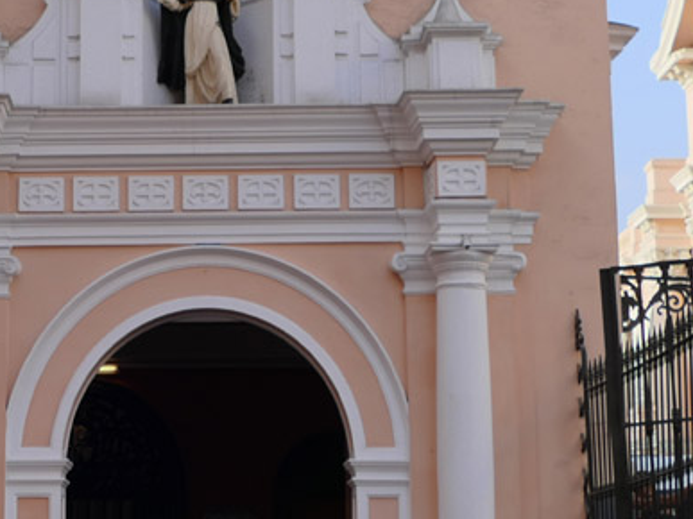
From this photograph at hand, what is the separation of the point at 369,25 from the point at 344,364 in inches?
92.3

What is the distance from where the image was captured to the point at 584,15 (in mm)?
12067

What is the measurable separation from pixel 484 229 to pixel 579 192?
0.82 metres

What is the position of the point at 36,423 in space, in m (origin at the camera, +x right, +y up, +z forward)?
(-1.98, -1.05, 11.08)

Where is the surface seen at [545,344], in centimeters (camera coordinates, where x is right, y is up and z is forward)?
(127, -55, 1143)

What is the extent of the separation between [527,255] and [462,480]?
63.6 inches

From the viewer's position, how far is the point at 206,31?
11.8 meters

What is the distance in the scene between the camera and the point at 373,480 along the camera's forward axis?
11.1m

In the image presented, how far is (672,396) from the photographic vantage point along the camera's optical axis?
9.51m

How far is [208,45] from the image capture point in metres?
11.8

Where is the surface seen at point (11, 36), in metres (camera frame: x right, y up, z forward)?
(-2.26, 1.51, 11.76)

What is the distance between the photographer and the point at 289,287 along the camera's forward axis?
1140 cm

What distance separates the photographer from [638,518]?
1029 cm

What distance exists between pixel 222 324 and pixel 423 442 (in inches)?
154

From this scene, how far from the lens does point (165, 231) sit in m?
11.3

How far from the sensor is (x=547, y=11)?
12.0 meters
